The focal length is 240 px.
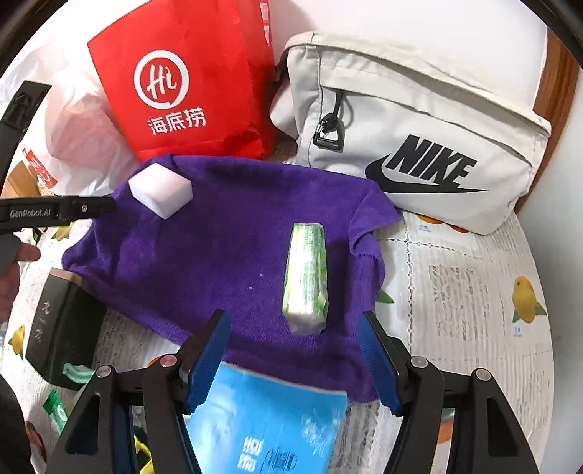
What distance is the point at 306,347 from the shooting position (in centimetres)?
17.3

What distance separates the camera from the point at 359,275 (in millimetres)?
184

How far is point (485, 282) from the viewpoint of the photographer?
7.71 inches

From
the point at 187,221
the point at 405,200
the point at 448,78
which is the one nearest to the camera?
the point at 448,78

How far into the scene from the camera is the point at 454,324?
173 mm

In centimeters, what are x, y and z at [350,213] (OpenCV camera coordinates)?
(6.2, -2.5, 24.1)

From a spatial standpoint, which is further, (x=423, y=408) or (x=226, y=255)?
(x=226, y=255)

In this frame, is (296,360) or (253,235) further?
(253,235)

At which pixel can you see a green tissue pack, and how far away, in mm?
(306,276), 155 mm

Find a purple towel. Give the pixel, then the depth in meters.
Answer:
(228,238), 0.245 meters

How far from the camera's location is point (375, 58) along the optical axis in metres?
0.162

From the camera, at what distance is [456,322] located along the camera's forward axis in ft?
0.574

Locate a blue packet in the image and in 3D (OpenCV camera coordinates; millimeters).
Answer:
(274, 434), at (-10, 104, 93)

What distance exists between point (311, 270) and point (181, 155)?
262 mm

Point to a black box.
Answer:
[65, 330]

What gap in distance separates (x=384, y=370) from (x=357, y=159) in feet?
0.672

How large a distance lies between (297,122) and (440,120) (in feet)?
0.512

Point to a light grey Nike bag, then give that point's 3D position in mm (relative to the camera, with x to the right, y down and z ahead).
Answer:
(415, 127), at (116, -105, 183)

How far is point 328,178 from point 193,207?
16.7 cm

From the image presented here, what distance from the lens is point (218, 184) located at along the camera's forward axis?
293 millimetres

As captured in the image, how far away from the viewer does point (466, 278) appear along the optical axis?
0.202m

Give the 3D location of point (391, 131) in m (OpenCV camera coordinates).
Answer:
(0.093, -0.101, 0.193)

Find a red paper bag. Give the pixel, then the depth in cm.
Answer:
(189, 77), 21.1 cm
